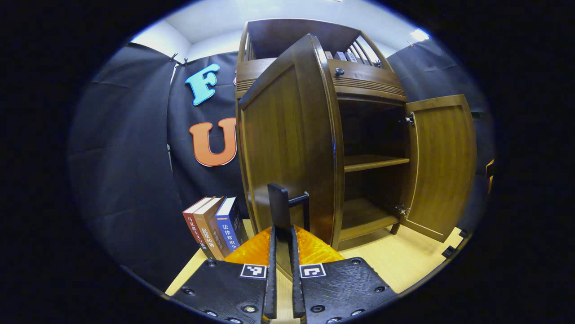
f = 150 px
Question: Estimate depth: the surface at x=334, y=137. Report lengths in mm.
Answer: 123 millimetres

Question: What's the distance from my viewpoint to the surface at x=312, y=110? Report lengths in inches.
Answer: 5.3 inches

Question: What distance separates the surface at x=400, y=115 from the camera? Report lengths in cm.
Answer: 35.5 centimetres

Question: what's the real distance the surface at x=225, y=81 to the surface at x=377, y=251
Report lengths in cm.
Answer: 123.9 centimetres

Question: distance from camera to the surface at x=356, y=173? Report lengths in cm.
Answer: 66.5 centimetres

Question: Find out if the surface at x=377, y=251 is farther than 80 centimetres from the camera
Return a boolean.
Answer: false

